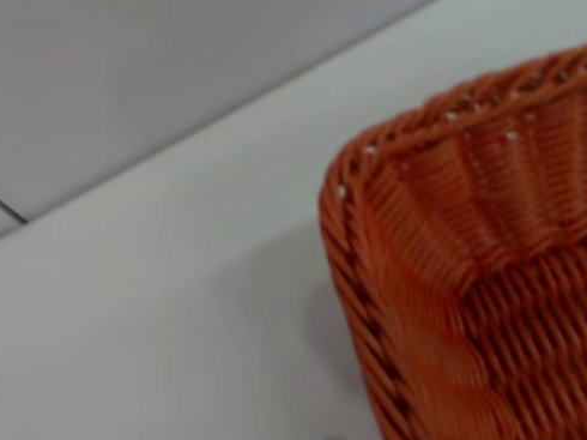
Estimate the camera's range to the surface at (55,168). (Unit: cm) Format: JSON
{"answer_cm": 39.7}
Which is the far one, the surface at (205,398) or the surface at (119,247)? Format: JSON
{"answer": "surface at (119,247)"}
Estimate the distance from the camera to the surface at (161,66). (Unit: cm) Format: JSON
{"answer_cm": 37.4}
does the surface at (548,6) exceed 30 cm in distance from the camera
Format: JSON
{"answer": true}
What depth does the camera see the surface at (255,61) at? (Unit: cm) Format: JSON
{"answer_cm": 40.0}
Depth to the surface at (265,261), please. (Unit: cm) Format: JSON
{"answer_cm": 37.4}
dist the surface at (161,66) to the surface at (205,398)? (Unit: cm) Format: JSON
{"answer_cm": 16.8}
